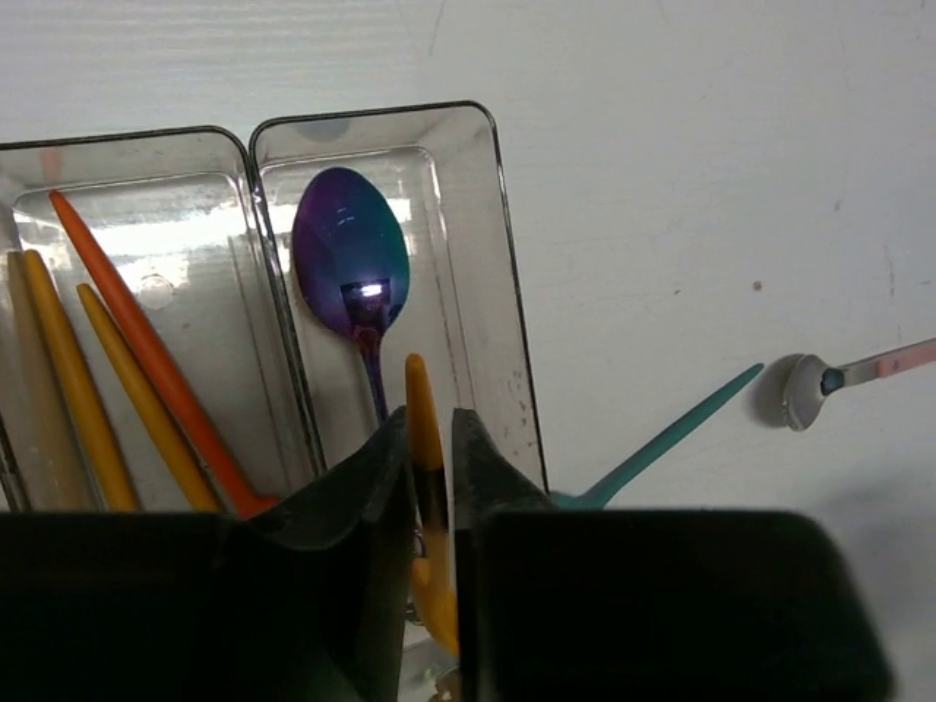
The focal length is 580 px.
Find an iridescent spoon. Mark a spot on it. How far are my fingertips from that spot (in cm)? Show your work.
Where the fingertips would meet: pixel (436, 421), depth ≈ 14.9 cm
Iridescent spoon: pixel (348, 247), depth ≈ 21.1 cm
Forward = object depth - fingertip depth = 21.1 - 14.9 = 6.2 cm
Right of the fingertips ≈ -3.4 cm
Down from the fingertips ≈ -5.7 cm
Distance = √(forward² + right² + down²) = √(6.2² + (-3.4)² + (-5.7)²) = 9.1 cm
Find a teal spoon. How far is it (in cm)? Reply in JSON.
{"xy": [595, 497], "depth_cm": 28.6}
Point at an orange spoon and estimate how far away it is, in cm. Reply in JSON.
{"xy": [151, 351], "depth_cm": 20.6}
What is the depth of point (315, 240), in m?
0.210
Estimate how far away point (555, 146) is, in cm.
26.0
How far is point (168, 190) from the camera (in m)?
0.208
